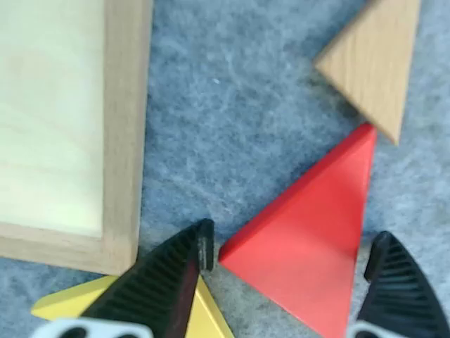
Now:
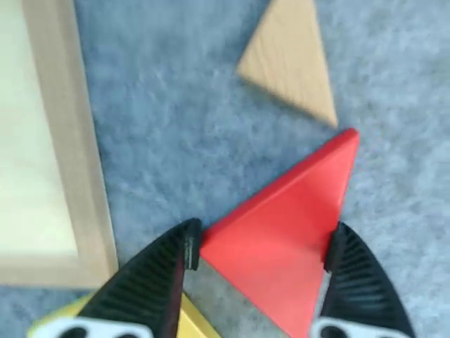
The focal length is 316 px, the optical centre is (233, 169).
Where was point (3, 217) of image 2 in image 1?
[20, 184]
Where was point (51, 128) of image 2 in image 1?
[103, 96]
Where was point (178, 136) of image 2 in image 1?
[232, 126]
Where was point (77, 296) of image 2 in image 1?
[86, 279]
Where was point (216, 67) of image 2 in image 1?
[290, 60]
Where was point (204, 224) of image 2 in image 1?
[237, 222]
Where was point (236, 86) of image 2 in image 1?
[306, 84]
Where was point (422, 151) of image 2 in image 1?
out of view
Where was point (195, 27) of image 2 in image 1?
[279, 15]
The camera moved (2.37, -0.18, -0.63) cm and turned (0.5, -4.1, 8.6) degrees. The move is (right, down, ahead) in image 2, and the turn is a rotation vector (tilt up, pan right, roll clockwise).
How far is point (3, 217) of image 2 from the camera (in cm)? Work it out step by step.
In image 1: (20, 184)
Lens distortion: small
Corrected for the turn = (20, 184) rotated by (-0.5, 4.1, -8.6) degrees = (56, 215)
Disparity in x = 56 − 3 = 53 px
Pixels from centre = 56 − 233 = -177 px
Depth = (focal length × move right − pixels from centre × move ahead) / disparity = (316 × 2.37 − (-177) × (-0.63)) / 53 = (748.92 − 111.51) / 53 = 637.41 / 53 = 12.0 cm
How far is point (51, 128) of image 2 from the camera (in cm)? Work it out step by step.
In image 1: (103, 96)
Lens distortion: small
Corrected for the turn = (103, 96) rotated by (-0.5, 4.1, -8.6) degrees = (120, 119)
Disparity in x = 120 − 51 = 69 px
Pixels from centre = 120 − 233 = -113 px
Depth = (focal length × move right − pixels from centre × move ahead) / disparity = (316 × 2.37 − (-113) × (-0.63)) / 69 = (748.92 − 71.19) / 69 = 677.73 / 69 = 9.8 cm
